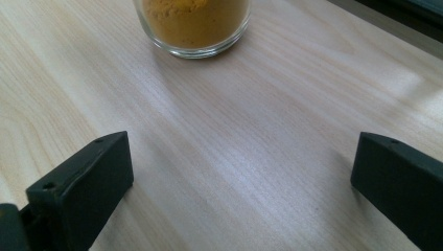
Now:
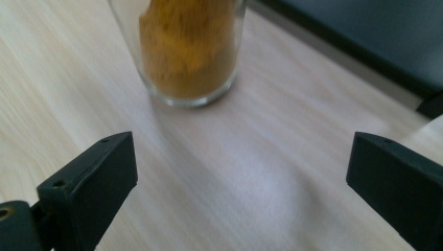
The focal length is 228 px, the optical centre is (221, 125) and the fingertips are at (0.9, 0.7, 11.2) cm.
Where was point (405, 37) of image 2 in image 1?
out of view
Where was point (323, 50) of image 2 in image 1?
[342, 2]
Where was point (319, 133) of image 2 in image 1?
[341, 86]
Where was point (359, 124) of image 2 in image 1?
[387, 76]
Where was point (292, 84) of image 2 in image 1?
[308, 37]
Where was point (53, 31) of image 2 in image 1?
out of view
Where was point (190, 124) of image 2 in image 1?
[198, 78]
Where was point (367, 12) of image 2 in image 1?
out of view
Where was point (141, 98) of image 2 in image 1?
[143, 52]
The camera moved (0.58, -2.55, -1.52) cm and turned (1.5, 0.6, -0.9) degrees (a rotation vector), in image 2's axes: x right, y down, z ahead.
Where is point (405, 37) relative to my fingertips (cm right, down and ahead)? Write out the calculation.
Match in image 1: out of view, so can't triangulate
Depth ≈ 18.3 cm
Right of the camera ≈ 15.0 cm
Down from the camera ≈ -7.1 cm
From the fingertips = (right, down, depth) − fingertips = (15.0, -7.1, 18.3) − (0.9, 0.7, 11.2) = (14.1, -7.8, 7.1) cm
Is that point where the fingertips would close? no
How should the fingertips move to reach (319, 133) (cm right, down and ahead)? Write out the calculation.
Match in image 1: (341, 86)
Lens distortion: small
Without the rotation = (341, 86) rotated by (-1.5, -0.6, 0.9) degrees = (338, 94)
Shift in y = 94 − 133 = -39 px
Pixels from centre = 94 − 125 = -31 px
Depth = (focal length × move down − pixels from centre × move ahead) / shift = (228 × (-2.55) − (-31) × (-1.52)) / (-39) = (-581.4 − 47.12) / (-39) = -628.52 / (-39) = 16.1 cm
Right of the camera = (x − centre x) × depth / focal length = (319 − 221) × 16.1 / 228 = 6.9 cm
Down from the camera = (y − centre y) × depth / focal length = (133 − 125) × 16.1 / 228 = 0.6 cm
From the fingertips = (right, down, depth) − fingertips = (6.9, 0.6, 16.1) − (0.9, 0.7, 11.2) = (6.0, -0.1, 4.9) cm
Is that point where the fingertips would close? no
